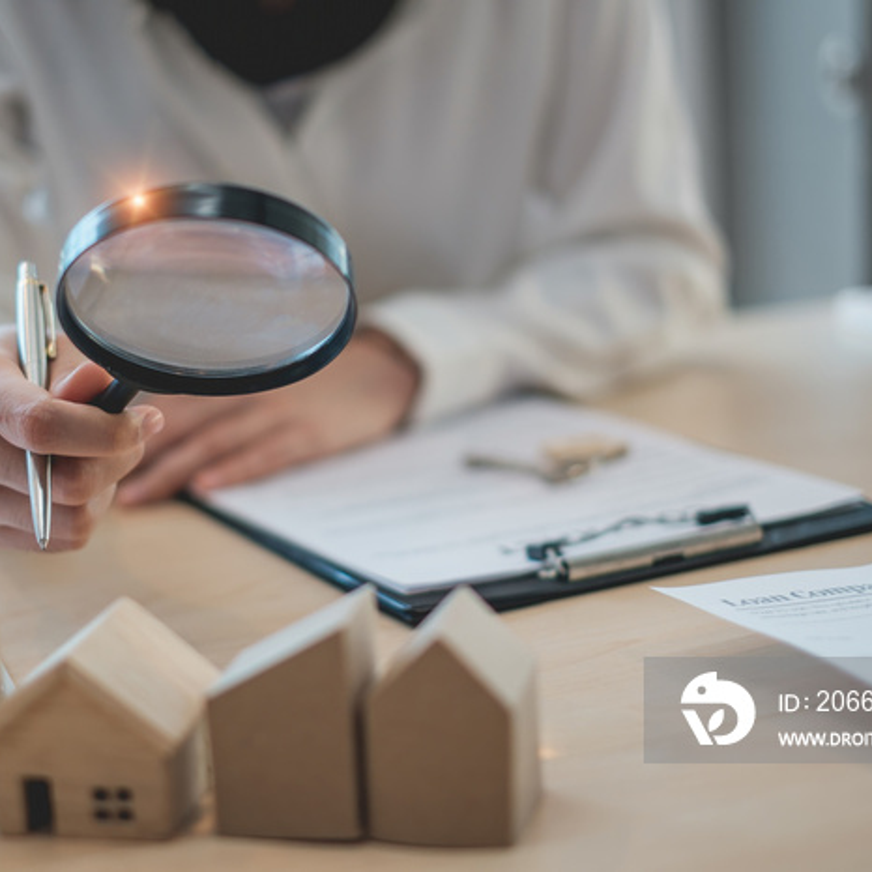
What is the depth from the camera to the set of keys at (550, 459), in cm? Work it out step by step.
Edges: (467, 467), (628, 446)
Actual span across the view ~ 11.7 cm
Apparent span = sqrt((628 - 467)**2 + (467 - 446)**2) = 162 px
Focal length ~ 1220 px
Depth = focal length * actual span / apparent span = 1220 * 11.7 / 162 = 88.1 cm
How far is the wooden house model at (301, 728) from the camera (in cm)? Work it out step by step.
Edges: (364, 587), (358, 839)
Actual span across the view ~ 9.4 cm
Apparent span = sqrt((364 - 358)**2 + (839 - 587)**2) = 252 px
Depth = focal length * actual span / apparent span = 1220 * 9.4 / 252 = 45.5 cm
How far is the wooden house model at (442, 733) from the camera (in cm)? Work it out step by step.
Edges: (457, 588), (455, 847)
Actual span across the view ~ 9.3 cm
Apparent span = sqrt((457 - 455)**2 + (847 - 588)**2) = 259 px
Depth = focal length * actual span / apparent span = 1220 * 9.3 / 259 = 43.8 cm
